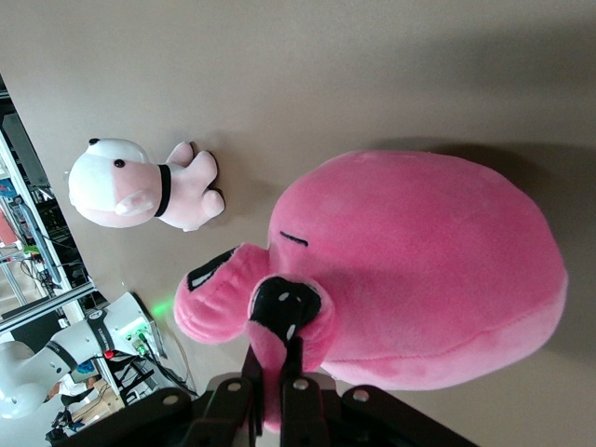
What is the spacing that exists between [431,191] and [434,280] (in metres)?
0.045

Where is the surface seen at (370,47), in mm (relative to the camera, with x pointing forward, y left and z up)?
(280, -55, 139)

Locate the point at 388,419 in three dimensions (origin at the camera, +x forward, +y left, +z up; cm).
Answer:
(9.7, -2.4, -5.3)

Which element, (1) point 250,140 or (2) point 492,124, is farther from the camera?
(1) point 250,140

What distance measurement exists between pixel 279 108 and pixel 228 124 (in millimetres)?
100

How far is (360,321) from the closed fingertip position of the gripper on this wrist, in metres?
0.041

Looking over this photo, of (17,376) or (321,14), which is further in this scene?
(17,376)

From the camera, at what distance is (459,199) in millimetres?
173

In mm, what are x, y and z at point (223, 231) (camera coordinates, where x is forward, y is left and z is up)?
(562, 119, -10)

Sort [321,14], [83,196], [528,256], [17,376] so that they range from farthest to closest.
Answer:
[17,376]
[83,196]
[321,14]
[528,256]

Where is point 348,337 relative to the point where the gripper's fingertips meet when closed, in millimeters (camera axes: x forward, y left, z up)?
(1, -33, 8)

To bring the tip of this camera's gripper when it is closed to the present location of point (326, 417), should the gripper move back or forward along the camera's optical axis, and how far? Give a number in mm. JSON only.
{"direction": "back", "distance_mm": 57}

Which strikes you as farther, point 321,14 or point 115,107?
point 115,107

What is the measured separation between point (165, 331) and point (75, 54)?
2.462 feet

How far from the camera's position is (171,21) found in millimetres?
448

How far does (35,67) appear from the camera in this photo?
0.957m

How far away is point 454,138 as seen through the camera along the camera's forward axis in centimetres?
26.1

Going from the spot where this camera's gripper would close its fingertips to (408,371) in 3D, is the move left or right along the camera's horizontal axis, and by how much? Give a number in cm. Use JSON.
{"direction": "right", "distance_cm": 6.1}

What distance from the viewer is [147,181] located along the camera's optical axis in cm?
44.1

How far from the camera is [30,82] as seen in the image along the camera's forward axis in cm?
106.8

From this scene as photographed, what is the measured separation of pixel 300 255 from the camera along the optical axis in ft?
0.584

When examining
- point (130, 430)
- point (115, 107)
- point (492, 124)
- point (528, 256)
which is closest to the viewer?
point (130, 430)

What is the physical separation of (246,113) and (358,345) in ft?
1.064

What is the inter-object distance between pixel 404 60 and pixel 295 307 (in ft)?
0.698

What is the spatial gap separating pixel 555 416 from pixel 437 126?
0.253m

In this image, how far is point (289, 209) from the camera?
0.196m

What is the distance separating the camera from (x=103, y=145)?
0.422 m
